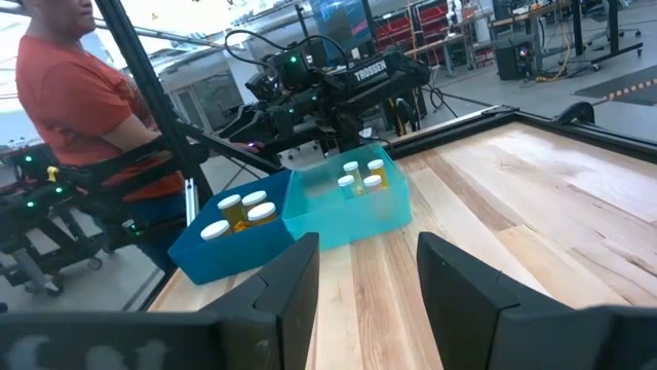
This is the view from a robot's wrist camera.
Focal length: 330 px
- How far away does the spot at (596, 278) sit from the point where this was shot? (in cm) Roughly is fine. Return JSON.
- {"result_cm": 30}
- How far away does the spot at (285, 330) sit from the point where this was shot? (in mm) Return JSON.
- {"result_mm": 66}
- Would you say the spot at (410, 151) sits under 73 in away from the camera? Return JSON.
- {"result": true}
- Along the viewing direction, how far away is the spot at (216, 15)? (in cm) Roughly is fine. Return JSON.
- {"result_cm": 467}
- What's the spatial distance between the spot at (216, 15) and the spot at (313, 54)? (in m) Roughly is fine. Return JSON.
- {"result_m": 4.79}
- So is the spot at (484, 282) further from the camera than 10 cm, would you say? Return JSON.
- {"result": false}
